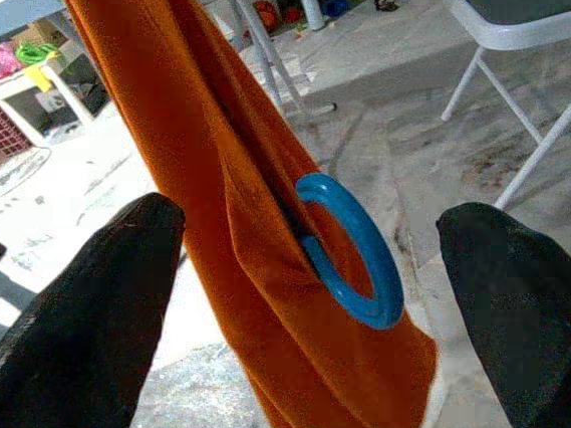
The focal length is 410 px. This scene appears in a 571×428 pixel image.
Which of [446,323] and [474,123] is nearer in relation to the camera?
[446,323]

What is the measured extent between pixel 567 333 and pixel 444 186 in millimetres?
1002

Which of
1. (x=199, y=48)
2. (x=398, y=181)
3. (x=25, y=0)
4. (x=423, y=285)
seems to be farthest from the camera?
(x=398, y=181)

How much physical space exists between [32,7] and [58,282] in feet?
2.538

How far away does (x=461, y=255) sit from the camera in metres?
0.094

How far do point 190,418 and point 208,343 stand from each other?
0.524 feet

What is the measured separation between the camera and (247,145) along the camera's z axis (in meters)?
0.137

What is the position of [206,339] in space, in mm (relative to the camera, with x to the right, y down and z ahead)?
(-183, 288, 942)

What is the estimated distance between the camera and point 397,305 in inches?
3.56

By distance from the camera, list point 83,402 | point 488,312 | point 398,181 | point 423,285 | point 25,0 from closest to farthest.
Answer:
point 83,402, point 488,312, point 25,0, point 423,285, point 398,181

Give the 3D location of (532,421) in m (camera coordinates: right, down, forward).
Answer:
(0.041, 0.034, 0.068)

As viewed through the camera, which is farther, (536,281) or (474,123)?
(474,123)

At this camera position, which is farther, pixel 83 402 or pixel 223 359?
pixel 223 359

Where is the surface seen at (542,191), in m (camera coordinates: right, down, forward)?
(0.561, -0.049, 0.892)

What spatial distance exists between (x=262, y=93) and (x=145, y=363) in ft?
0.341

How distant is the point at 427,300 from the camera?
0.821 m

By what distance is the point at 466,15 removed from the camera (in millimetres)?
780

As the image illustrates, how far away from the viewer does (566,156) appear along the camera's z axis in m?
0.933

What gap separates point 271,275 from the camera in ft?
0.468

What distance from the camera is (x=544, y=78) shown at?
1.137m

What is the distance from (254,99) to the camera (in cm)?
14.5

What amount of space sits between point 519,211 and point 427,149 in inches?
12.13

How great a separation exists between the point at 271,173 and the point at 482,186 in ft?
3.094
